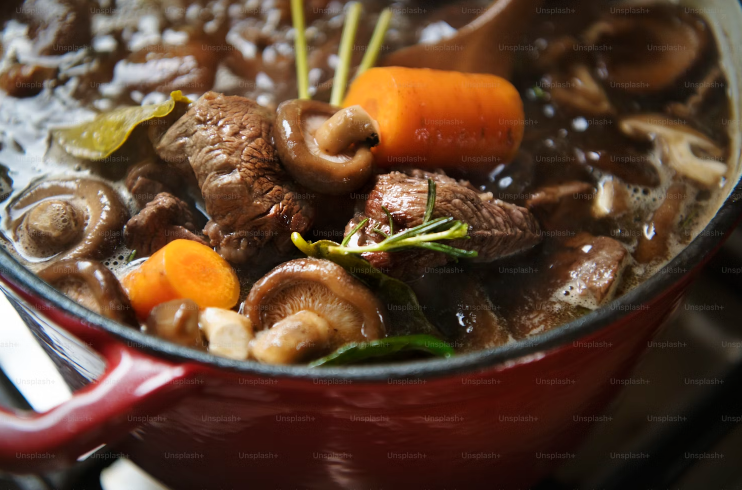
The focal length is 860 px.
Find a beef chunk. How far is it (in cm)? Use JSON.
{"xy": [450, 201], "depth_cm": 26.6}
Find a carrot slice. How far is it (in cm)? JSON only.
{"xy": [440, 117], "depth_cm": 29.8}
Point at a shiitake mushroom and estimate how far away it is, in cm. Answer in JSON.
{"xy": [309, 311], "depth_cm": 24.8}
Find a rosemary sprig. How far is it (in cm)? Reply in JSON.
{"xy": [415, 234], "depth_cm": 25.3}
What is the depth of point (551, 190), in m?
0.301
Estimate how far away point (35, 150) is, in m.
0.302
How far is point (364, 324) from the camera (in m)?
0.246
